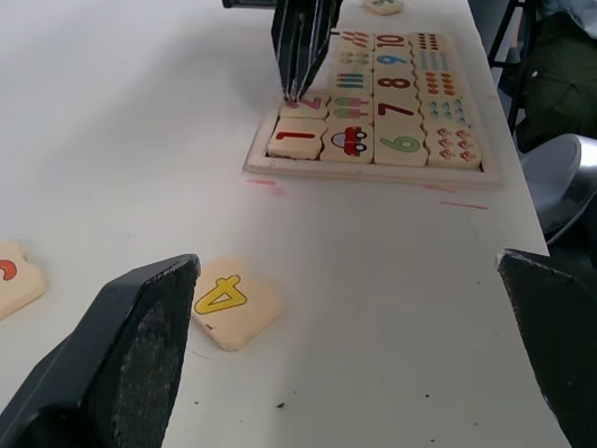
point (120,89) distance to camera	30.6 centimeters
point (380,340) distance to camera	16.4 centimeters
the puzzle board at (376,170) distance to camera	23.3 centimeters
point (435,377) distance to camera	15.3 centimeters
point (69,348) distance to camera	6.2 centimeters
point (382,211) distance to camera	21.5 centimeters
